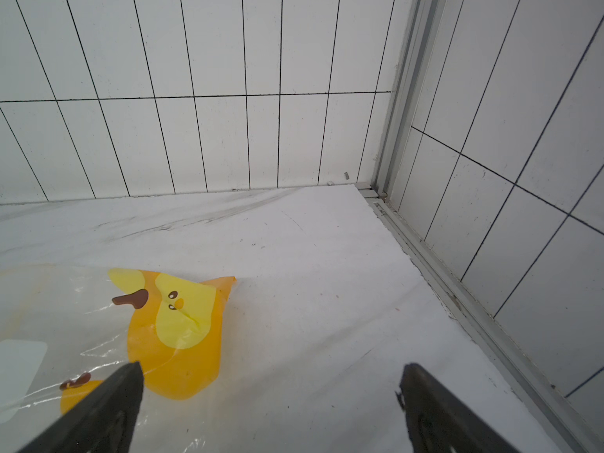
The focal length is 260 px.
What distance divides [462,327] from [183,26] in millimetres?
457

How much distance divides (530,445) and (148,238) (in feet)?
1.281

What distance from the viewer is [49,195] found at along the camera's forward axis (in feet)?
1.268

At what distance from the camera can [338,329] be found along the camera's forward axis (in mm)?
244

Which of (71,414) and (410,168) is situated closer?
(71,414)

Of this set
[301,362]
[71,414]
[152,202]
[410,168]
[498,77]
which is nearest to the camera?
[71,414]

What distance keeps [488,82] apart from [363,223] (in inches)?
7.73

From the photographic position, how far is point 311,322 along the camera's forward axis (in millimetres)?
247

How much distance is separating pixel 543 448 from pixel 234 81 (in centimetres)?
45.8

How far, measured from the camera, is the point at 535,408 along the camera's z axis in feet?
0.770

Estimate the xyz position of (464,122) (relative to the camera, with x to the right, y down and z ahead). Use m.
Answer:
(0.193, -0.117, 0.345)

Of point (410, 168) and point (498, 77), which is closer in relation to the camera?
point (498, 77)

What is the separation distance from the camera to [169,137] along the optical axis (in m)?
0.390

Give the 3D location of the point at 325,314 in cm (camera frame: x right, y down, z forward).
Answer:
(2.1, 7.9, 25.5)

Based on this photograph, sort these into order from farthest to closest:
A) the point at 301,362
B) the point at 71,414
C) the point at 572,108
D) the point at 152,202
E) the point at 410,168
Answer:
the point at 410,168
the point at 152,202
the point at 572,108
the point at 301,362
the point at 71,414

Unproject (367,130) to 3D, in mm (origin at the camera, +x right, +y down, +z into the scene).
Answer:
(107, -152, 462)

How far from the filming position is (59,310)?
0.755 ft

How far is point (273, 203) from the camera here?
40.7 centimetres

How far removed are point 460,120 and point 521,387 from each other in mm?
271

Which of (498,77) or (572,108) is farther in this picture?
(498,77)

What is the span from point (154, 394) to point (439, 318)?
0.829 feet

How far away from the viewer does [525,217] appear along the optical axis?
28.2cm

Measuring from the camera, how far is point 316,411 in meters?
0.189
